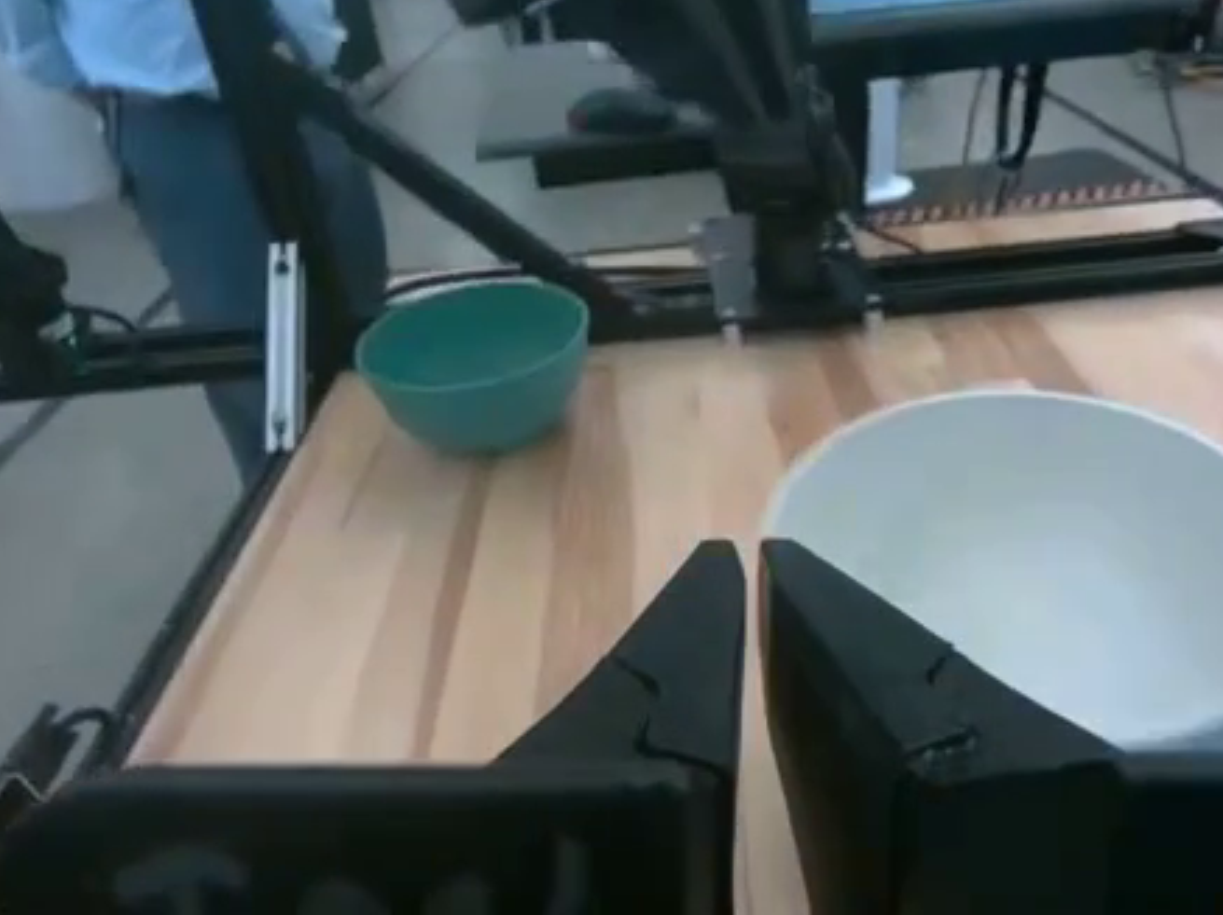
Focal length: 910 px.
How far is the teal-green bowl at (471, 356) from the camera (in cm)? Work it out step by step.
Physical span ~ 14.4 cm
Edges: (356, 369), (583, 369)
Apparent span = 583 - 356 = 227 px
Distance = focal length * physical span / apparent span = 910 * 14.4 / 227 = 57.7 cm
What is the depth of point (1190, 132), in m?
3.494
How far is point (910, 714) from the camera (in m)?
0.065
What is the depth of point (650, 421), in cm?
60.7
